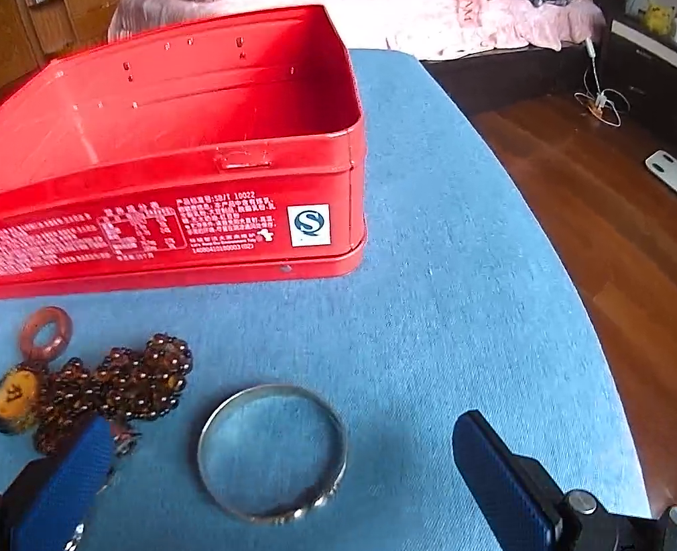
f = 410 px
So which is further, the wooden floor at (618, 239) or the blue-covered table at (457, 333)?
the wooden floor

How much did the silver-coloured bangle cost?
Can't tell from the photo.

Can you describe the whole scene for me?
A red box with its top open sits on a blue cloth surface, with a silver-coloured bangle, a reddish ring and a bundle of dark shiny beads in front of it. Two blue-padded gripper fingers reach in from the bottom of the view. Behind the table are a wooden floor, some pink bedding and a white cable.

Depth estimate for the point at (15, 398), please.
12.5cm

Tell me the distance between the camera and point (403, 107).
29.1cm

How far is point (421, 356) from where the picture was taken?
15.1cm

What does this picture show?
It shows a gripper over a blue-covered table holding a red open box and several pieces of jewellery, in a room with a wooden floor.

